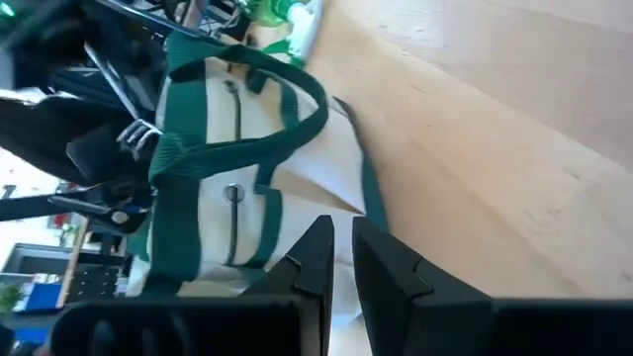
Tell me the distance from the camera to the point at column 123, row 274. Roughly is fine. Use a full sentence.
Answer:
The distance between the camera and the point at column 123, row 274 comes out to 3750 millimeters.
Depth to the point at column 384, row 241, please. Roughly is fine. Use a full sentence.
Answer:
The image puts the point at column 384, row 241 at a depth of 84 millimeters.
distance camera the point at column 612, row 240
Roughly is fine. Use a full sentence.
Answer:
The point at column 612, row 240 has a depth from the camera of 121 millimeters.
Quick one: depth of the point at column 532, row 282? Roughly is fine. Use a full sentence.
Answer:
In camera coordinates, the point at column 532, row 282 has a depth of 139 millimeters.
